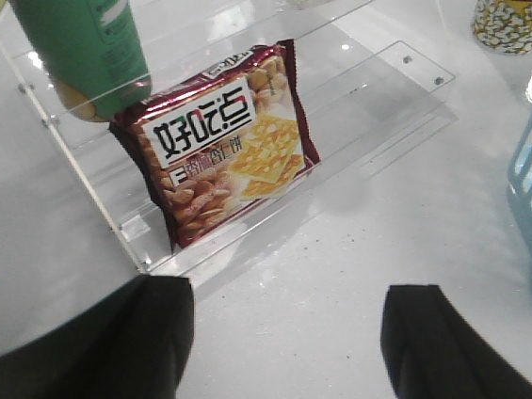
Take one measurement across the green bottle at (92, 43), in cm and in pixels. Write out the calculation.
Real span ≈ 6.5 cm
Edge pixels: (44, 68), (134, 22)
Apparent span = √((134 − 44)² + (68 − 22)²) = 101 px
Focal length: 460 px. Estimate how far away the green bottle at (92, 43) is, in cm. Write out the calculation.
Depth = focal length × real span ÷ apparent span = 460 × 6.5 ÷ 101 = 29.6 cm
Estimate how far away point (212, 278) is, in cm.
37.0
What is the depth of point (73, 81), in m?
0.302
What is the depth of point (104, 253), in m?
0.386
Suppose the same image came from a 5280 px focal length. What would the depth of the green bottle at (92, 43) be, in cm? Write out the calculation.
Depth = focal length × real span ÷ apparent span = 5280 × 6.5 ÷ 101 = 339.8 cm
